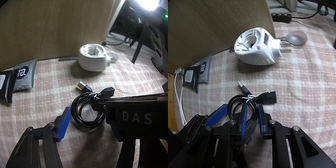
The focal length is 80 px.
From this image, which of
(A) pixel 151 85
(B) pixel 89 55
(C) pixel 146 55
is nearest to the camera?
(B) pixel 89 55

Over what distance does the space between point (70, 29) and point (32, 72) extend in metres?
0.120

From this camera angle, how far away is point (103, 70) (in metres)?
0.168

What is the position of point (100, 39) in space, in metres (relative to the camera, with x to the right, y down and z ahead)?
(0.038, -0.113, 0.174)

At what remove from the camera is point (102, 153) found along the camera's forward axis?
0.302 ft

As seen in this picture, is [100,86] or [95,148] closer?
[95,148]

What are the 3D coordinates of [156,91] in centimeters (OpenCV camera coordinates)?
(25.8, 2.5, 19.5)

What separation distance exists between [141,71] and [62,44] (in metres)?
0.261

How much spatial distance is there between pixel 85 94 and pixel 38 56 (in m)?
0.143

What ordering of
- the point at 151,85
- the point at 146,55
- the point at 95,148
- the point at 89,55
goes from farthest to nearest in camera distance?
the point at 146,55 → the point at 151,85 → the point at 89,55 → the point at 95,148

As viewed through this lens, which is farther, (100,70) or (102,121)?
(100,70)

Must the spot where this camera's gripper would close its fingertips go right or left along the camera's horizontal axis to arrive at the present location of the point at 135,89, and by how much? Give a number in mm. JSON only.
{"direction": "right", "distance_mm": 124}

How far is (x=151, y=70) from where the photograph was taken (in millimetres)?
255

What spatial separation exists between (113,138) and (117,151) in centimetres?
3.1

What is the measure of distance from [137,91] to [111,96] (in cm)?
9.0

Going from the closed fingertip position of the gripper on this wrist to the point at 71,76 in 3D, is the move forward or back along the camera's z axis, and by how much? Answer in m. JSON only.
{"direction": "forward", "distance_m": 0.031}

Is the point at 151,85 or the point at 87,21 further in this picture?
the point at 151,85

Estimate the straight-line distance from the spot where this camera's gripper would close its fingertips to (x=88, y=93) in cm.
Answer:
2.2

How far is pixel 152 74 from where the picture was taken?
0.787 feet

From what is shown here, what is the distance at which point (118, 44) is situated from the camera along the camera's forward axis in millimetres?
281

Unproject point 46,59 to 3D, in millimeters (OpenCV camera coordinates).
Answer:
(-92, -59, 172)

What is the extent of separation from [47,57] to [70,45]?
0.205 ft

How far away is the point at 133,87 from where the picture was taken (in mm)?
178

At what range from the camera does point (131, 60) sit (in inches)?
9.45

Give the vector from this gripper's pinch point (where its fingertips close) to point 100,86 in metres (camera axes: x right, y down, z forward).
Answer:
(0.024, -0.032, 0.031)

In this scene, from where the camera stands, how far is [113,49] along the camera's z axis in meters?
0.247

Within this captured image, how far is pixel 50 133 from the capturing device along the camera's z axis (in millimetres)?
59
